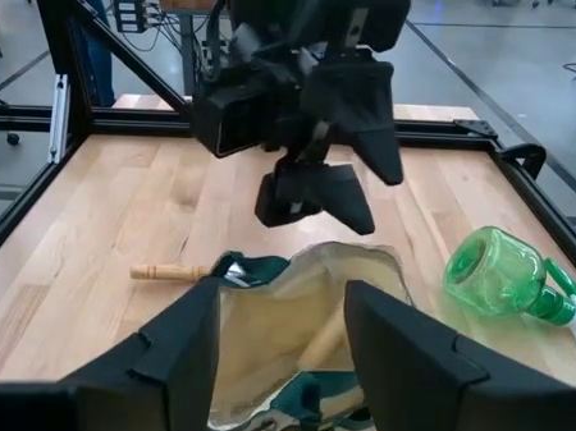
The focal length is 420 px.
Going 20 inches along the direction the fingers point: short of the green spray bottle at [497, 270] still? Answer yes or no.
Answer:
no
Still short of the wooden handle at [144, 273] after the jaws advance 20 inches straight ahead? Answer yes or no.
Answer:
no
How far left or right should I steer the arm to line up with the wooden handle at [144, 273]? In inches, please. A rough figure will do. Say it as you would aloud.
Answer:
five inches left
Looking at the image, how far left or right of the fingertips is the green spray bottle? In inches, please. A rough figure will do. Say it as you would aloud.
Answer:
nine inches right
